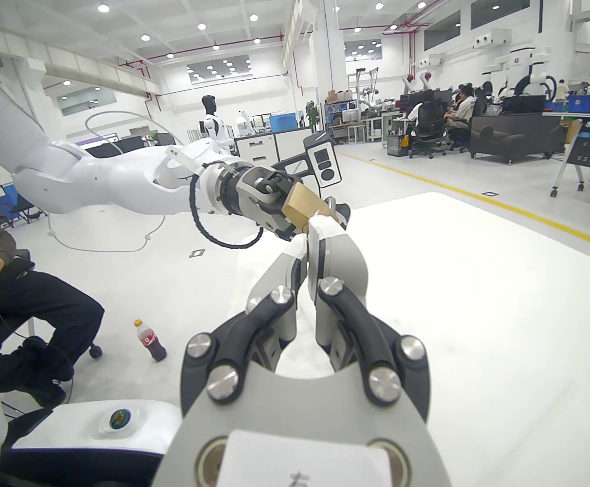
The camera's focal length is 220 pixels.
what is distance between point (492, 437) and point (361, 101)
Answer in cm.
About 685.4cm.

What is the distance between the camera and point (492, 437)? Answer in cm.
Point (492, 437) sits about 16.5cm away.

How far into the scene is point (92, 99), counting from the camera? Answer in cm.
Somewhere near 495.4cm.

Straight-line distance, point (446, 327) to point (430, 317)? Answer in cm.
It's about 2.1cm.

